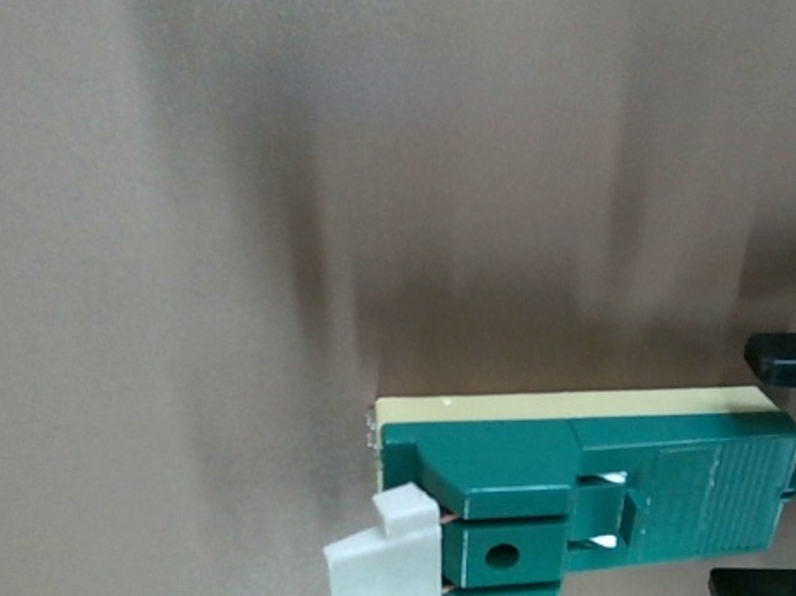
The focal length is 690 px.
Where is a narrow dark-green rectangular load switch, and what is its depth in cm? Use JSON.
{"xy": [554, 485], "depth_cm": 16.5}
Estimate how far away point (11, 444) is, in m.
0.179
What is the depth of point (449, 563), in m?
0.171
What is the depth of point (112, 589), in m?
0.205
